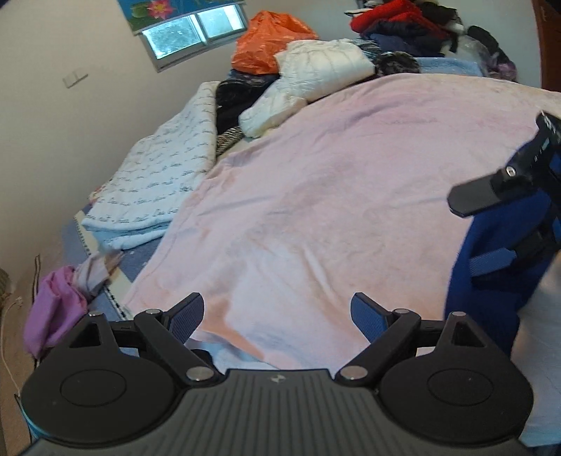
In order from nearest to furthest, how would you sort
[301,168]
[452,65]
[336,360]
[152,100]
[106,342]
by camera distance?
1. [106,342]
2. [336,360]
3. [301,168]
4. [452,65]
5. [152,100]

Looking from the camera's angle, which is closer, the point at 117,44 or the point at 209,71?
the point at 117,44

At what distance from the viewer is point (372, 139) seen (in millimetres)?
429

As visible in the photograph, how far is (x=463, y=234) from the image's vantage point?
9.18 inches

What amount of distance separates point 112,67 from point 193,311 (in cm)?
208.2

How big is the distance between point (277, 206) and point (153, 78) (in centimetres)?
192.6

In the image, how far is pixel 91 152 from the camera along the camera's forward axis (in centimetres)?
142.9

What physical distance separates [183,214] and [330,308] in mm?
345

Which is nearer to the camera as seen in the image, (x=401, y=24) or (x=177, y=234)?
(x=177, y=234)

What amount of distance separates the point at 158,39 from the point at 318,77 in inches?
68.00

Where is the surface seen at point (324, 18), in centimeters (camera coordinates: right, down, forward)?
(47.6, -219.0, 198.1)

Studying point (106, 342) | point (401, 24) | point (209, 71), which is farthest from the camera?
point (209, 71)

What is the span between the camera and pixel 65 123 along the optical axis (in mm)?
1223

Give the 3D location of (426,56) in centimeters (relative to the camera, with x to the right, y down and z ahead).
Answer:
(99.5, -117.1, 123.9)

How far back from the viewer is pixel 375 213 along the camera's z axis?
30.3cm

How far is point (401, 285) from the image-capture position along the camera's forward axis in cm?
22.5

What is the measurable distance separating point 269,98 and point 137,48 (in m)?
1.59

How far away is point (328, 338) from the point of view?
214mm

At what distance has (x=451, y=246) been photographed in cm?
23.1

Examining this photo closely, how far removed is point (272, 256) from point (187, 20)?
2384mm

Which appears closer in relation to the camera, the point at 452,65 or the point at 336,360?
the point at 336,360

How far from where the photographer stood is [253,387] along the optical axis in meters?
0.05

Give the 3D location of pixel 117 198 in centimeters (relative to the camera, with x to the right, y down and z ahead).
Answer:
(-44.6, -9.5, 62.9)
